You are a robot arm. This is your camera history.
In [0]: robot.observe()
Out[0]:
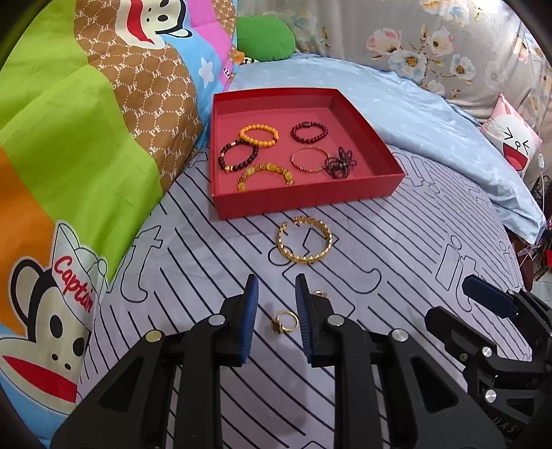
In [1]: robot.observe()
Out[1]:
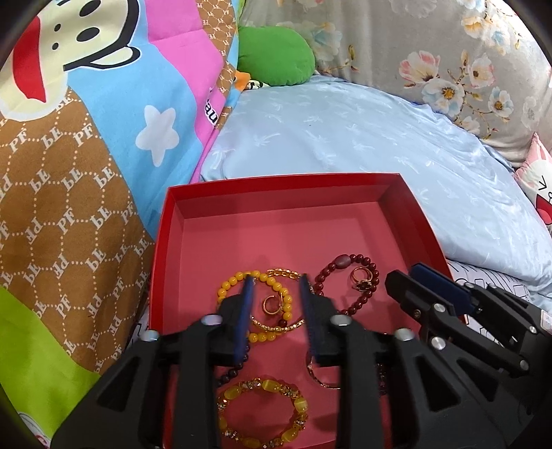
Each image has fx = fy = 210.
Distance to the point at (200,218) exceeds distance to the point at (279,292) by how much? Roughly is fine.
Roughly 0.04 meters.
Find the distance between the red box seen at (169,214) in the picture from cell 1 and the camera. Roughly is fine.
About 0.17 meters from the camera.
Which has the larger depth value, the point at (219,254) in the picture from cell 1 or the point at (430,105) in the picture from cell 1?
The point at (430,105) in the picture from cell 1, I'd say.
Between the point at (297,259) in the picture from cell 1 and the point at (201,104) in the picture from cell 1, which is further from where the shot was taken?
My answer is the point at (201,104) in the picture from cell 1.
